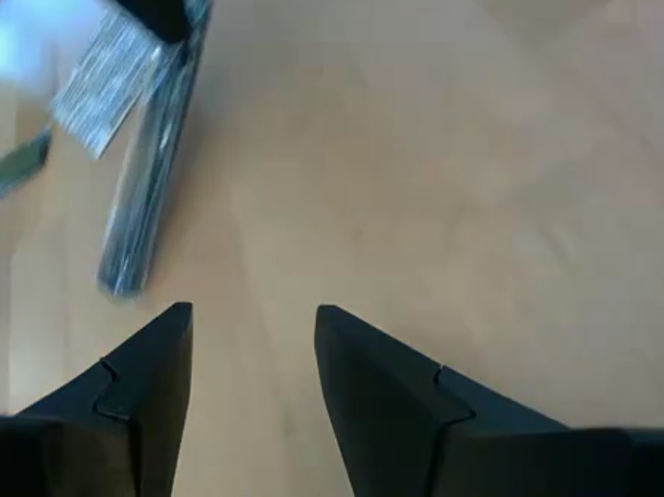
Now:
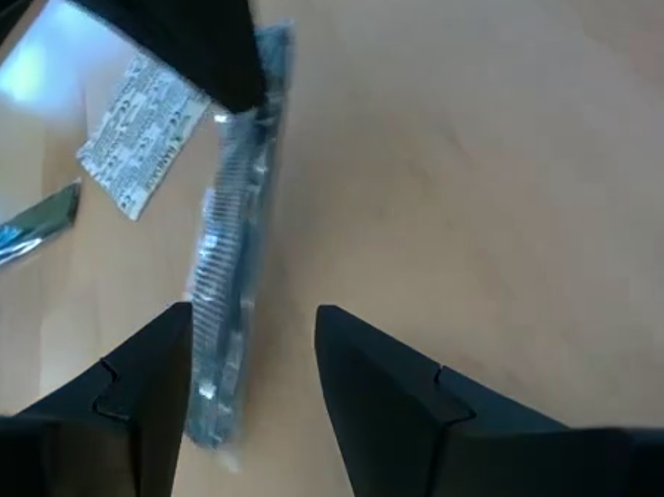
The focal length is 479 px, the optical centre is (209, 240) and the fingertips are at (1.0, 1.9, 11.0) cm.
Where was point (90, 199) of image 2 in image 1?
[59, 144]
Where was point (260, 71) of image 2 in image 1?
[186, 18]
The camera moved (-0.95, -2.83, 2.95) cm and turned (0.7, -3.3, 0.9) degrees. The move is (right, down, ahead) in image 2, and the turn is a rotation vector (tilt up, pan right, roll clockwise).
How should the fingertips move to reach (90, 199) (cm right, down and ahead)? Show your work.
In image 1: (59, 144)
Lens distortion: small
Corrected for the turn = (59, 144) rotated by (-0.7, 3.3, -0.9) degrees = (88, 154)
Parallax in y = 154 - 199 = -45 px
Pixels from centre = 154 - 240 = -86 px
Depth = (focal length × move down - pixels from centre × move ahead) / parallax = (479 × (-2.83) - (-86) × 2.95) / (-45) = (-1355.57 - (-253.7)) / (-45) = -1101.87 / (-45) = 24.5 cm
Right of the camera = (x - centre x) × depth / focal length = (90 - 209) × 24.5 / 479 = -6.1 cm
Down from the camera = (y - centre y) × depth / focal length = (199 - 240) × 24.5 / 479 = -2.1 cm
From the fingertips = (right, down, depth) - fingertips = (-6.1, -2.1, 24.5) - (1.0, 1.9, 11.0) = (-7.1, -4.0, 13.5) cm
Between the fingers? no
